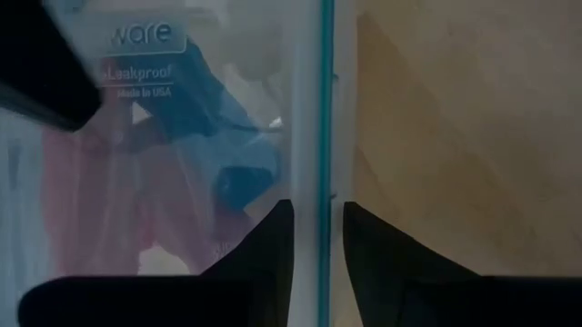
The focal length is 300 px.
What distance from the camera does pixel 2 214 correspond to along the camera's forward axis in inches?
7.02

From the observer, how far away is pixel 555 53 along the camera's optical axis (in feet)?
0.359

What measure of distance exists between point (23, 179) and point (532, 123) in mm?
264

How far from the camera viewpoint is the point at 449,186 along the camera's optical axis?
13.1 cm

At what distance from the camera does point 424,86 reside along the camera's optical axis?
13.5 cm

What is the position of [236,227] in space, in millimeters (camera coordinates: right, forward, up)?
(-31, 161, -34)

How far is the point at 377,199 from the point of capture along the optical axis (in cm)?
15.0

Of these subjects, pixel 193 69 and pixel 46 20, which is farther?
pixel 193 69

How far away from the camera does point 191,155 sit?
0.159m

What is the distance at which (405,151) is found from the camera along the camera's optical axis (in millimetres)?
141

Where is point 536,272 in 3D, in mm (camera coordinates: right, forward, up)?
(96, 115, -43)

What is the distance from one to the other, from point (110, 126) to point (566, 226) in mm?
214

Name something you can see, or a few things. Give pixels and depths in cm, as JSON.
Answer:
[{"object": "blue bandage", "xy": [238, 180], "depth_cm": 15.7}]

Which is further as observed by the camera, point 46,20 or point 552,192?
point 552,192

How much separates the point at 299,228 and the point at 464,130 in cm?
9.0

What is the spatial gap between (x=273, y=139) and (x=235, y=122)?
0.075ft

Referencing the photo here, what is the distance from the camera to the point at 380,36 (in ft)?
0.476

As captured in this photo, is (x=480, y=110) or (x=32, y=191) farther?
(x=32, y=191)
